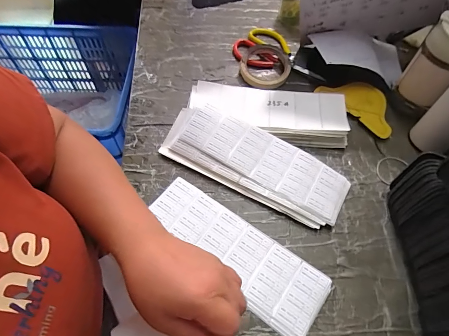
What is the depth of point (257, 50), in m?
0.56
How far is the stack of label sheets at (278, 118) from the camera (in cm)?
51.1
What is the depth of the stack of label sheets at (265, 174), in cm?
45.9
